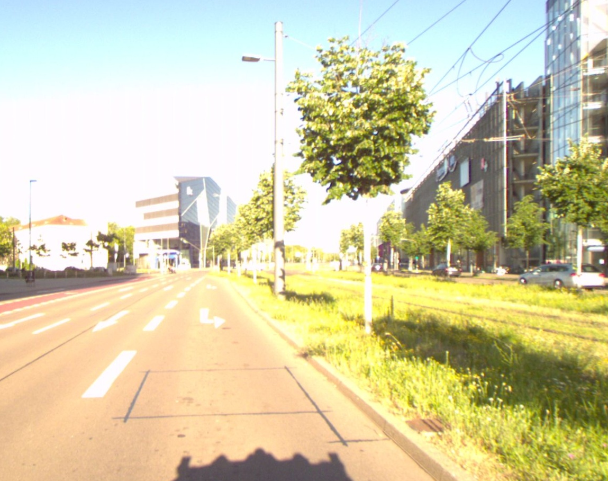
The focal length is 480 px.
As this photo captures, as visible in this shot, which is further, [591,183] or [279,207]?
[591,183]

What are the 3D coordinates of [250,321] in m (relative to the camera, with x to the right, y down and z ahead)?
(-1.61, 2.26, 13.29)

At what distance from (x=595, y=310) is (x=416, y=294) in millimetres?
9416

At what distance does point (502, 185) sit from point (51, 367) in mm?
66894

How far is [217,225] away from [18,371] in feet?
193

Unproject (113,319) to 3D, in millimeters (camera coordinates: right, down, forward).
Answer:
(-6047, 2459, 14105)

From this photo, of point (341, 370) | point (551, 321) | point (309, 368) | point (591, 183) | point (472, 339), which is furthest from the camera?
point (591, 183)

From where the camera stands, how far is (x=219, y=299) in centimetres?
2148

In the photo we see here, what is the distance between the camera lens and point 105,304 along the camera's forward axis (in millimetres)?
19101

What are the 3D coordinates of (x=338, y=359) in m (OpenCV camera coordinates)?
(0.40, 1.73, 7.19)

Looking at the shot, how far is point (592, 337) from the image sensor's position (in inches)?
502

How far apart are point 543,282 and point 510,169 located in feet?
135

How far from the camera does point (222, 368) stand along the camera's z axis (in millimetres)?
7436

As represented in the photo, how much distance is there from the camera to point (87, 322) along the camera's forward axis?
1339 cm

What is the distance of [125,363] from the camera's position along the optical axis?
765 centimetres

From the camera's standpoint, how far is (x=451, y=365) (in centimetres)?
799

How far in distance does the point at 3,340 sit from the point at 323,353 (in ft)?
25.7

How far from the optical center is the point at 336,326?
1124cm

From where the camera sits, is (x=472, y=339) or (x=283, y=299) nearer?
(x=472, y=339)

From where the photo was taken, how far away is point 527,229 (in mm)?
46573

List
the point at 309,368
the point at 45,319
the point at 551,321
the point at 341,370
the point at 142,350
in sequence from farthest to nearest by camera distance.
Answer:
1. the point at 551,321
2. the point at 45,319
3. the point at 142,350
4. the point at 309,368
5. the point at 341,370

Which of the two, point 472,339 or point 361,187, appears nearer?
point 361,187

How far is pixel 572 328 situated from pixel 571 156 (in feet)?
37.9
